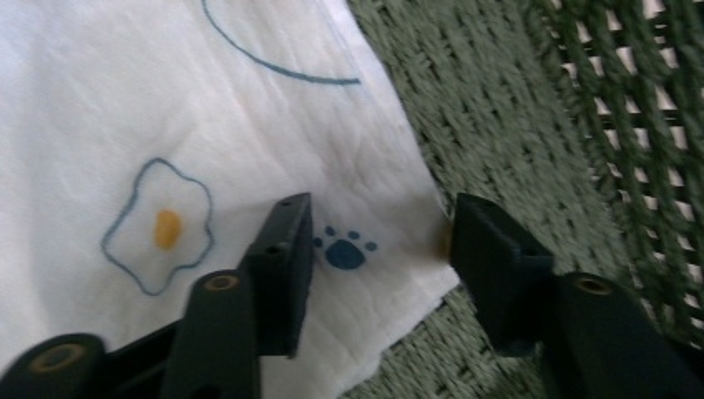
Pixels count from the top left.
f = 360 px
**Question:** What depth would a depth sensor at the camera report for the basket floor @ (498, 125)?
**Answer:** Around 13.0 centimeters.

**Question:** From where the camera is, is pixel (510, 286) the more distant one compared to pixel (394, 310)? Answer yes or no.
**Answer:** No.

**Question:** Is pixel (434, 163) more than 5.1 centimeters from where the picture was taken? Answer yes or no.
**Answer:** Yes.

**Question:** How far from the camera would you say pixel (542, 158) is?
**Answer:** Around 13.6 centimeters.

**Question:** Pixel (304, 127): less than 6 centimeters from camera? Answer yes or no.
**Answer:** No.

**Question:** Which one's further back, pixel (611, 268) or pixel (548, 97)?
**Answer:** Pixel (611, 268).

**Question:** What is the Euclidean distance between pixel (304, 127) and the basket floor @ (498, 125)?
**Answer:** Around 7.4 centimeters.

